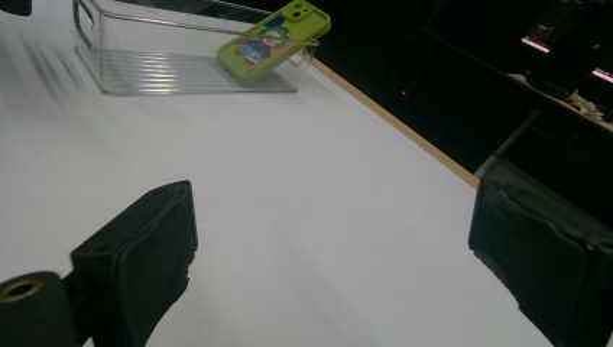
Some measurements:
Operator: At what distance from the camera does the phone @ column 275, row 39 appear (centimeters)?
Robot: Roughly 37.0 cm
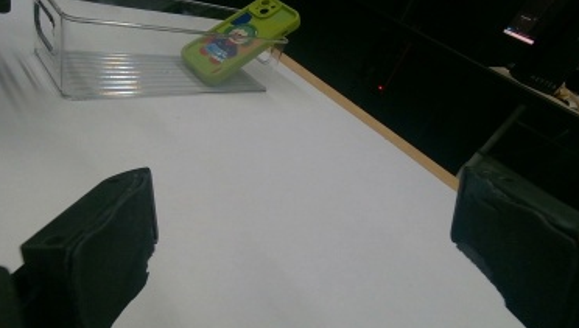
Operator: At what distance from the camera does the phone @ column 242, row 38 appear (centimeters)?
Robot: Roughly 37.8 cm
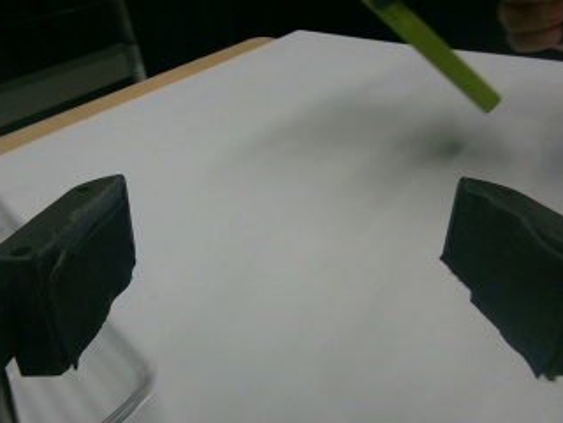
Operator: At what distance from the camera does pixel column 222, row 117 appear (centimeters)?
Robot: Roughly 40.9 cm
